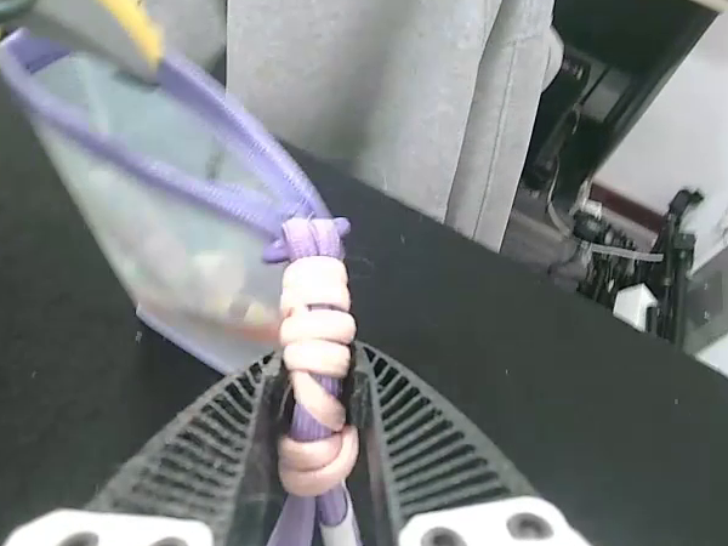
Now determine: pixel x=308, y=401 or pixel x=118, y=350, which is farther from the camera? Tell me briefly.
Answer: Pixel x=118, y=350.
how far away is pixel x=370, y=155 from the camera in this shot
Report lengths in meters. A rough figure will do. Tell me briefly.
Answer: Around 0.69 meters.
Is pixel x=266, y=404 farther from the camera than pixel x=16, y=411, or is it the other way around? Answer in a sentence.
Answer: I'd go with pixel x=16, y=411.
distance from pixel x=180, y=386 to pixel x=370, y=155? Report lengths in meters. A rough figure will do. Answer in a sentence.
Answer: They're about 0.43 meters apart.
So how far away from us is pixel x=9, y=356 in this picture? Report lengths in meters. A rough figure will do. Tell me briefly.
Answer: Depth: 0.33 meters.
